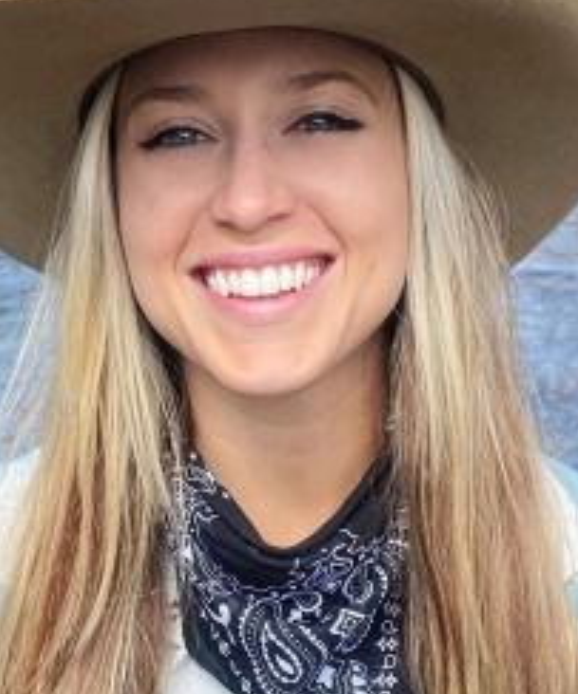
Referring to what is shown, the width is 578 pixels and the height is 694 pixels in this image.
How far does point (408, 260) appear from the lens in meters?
1.74

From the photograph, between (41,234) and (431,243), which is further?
(41,234)

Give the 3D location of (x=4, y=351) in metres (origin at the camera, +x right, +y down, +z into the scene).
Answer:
(-1.89, 0.03, 8.40)

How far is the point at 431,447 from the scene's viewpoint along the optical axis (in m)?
1.75

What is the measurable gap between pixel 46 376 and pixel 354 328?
0.56m

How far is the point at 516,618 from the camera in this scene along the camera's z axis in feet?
5.39

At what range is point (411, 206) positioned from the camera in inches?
68.6

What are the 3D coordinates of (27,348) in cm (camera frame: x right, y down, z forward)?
(-42, 0, 202)

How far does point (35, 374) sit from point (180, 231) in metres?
0.45

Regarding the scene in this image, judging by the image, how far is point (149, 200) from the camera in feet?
5.79

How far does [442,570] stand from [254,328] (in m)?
0.42

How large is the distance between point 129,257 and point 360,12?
0.47 meters

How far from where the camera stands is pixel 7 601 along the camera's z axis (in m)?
1.76

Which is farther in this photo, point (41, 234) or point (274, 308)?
point (41, 234)

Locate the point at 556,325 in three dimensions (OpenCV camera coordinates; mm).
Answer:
(1882, -144, 8867)

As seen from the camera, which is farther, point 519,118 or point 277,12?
point 519,118

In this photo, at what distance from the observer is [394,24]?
1.67m

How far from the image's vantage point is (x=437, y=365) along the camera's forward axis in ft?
5.75

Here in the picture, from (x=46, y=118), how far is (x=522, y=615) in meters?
1.00

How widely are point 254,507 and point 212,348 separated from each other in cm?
27

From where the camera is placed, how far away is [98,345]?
6.10 feet
